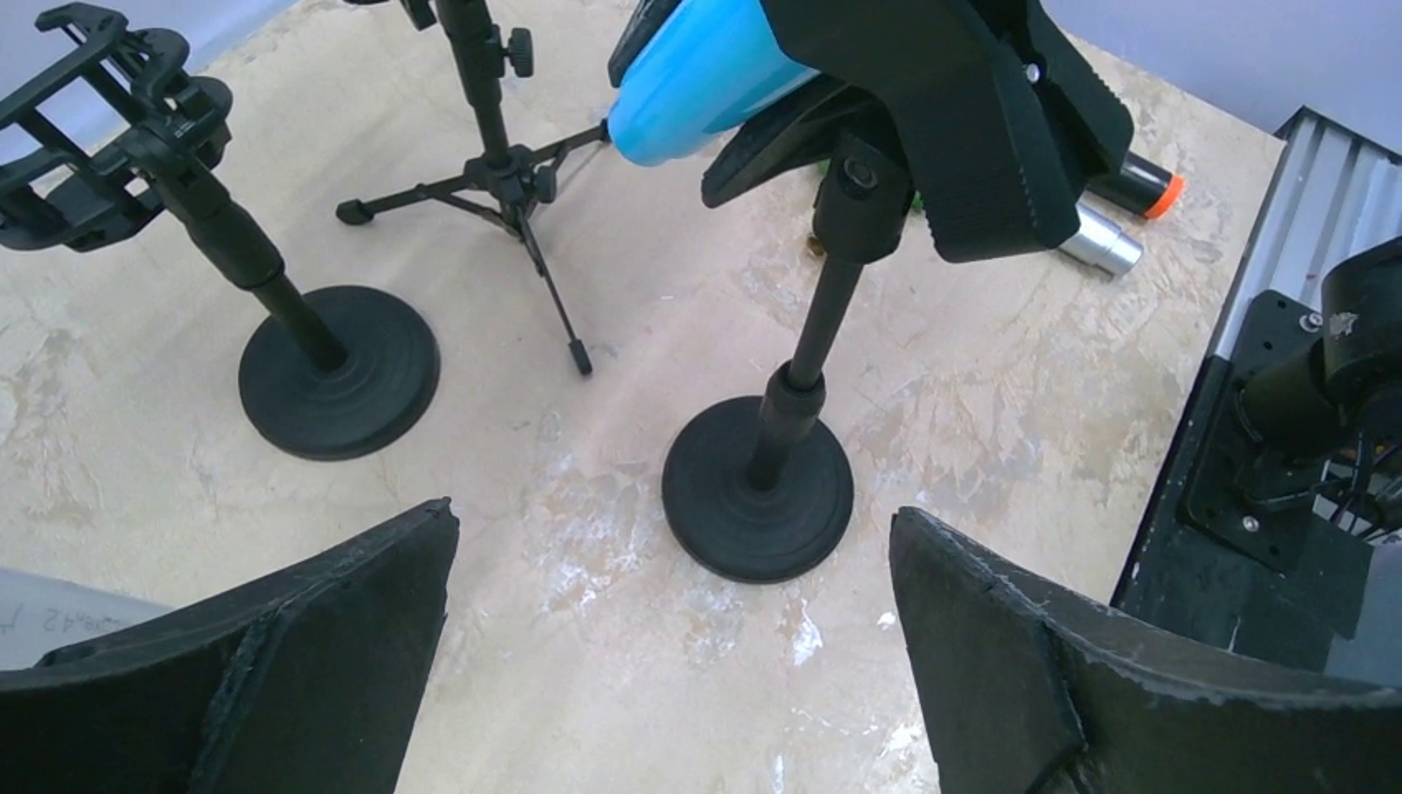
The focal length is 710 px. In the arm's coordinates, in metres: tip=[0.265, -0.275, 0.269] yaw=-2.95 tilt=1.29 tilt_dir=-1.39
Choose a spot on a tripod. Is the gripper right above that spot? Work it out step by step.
Tripod: pixel (513, 172)
Where the gripper would land: (666, 656)
Error right in the image ≈ -0.096 m
Error up in the image ≈ 0.254 m
Image right, in the arm's axes = (cos(yaw), sin(yaw)) = (cos(-2.95), sin(-2.95)) = (-0.982, -0.190)
Image up, in the arm's axes = (-sin(yaw), cos(yaw)) = (0.190, -0.982)
Move = error right × image right + error up × image up = -0.096 × (-0.982, -0.190) + 0.254 × (0.190, -0.982) = (0.143, -0.231) m
Target = tip + move = (0.265, -0.275) + (0.143, -0.231) = (0.408, -0.506) m
Distance to move = √(0.143² + (-0.231)²) = 0.272 m
Lined up (within 0.02 m)? 0.272 ≥ 0.02, so no
